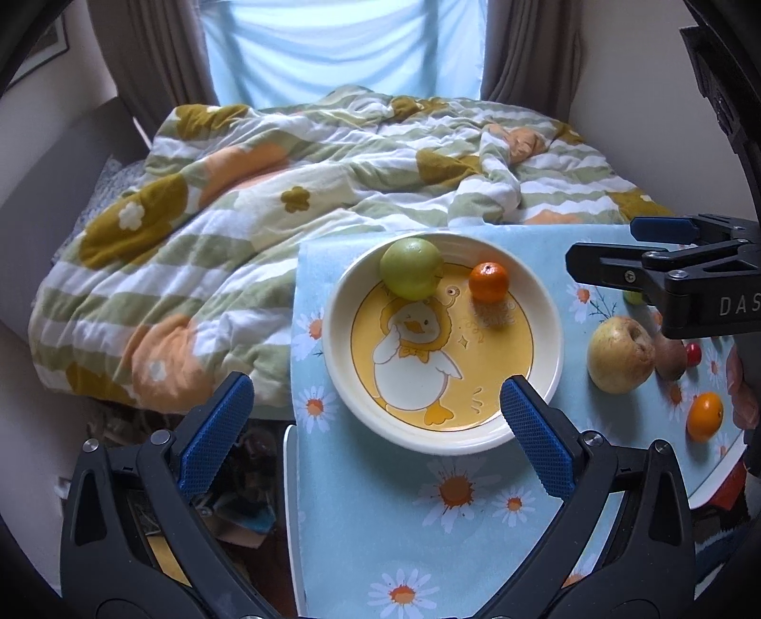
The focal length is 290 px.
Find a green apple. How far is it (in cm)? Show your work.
Location: (413, 263)
Edge pixels: (383, 254), (439, 280)
Apparent size = √((439 − 383)² + (280 − 254)²) = 62 px
Actual size ≈ 5.2 cm
Distance = focal length × actual size ÷ apparent size = 290 × 5.2 ÷ 62 = 24.3 cm
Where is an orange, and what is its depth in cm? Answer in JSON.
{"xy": [490, 280], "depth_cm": 24.3}
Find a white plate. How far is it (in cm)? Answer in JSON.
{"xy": [469, 252], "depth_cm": 27.7}
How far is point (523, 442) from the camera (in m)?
0.085
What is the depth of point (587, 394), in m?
0.210
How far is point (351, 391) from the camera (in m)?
0.199
